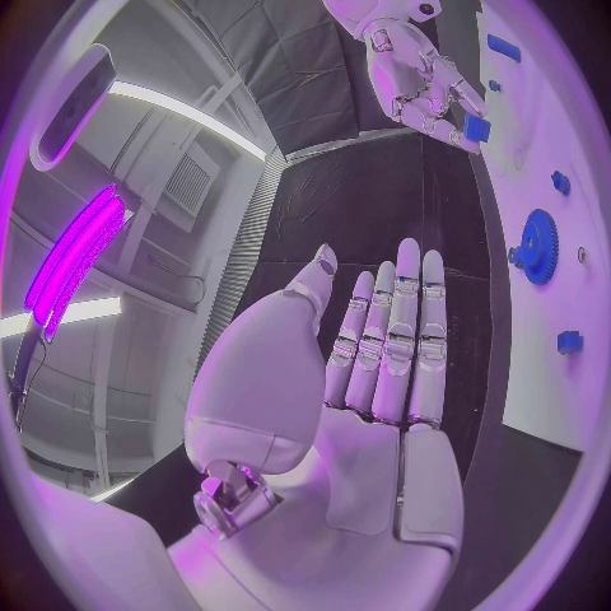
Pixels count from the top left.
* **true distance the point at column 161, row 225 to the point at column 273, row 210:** 1.31 m
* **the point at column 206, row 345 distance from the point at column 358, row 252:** 1.43 m
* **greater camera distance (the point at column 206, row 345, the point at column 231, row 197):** The point at column 231, row 197
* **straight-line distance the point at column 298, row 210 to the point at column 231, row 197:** 1.24 m
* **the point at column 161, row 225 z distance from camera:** 1.38 m
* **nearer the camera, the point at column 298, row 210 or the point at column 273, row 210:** The point at column 298, row 210
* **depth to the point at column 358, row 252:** 0.80 m
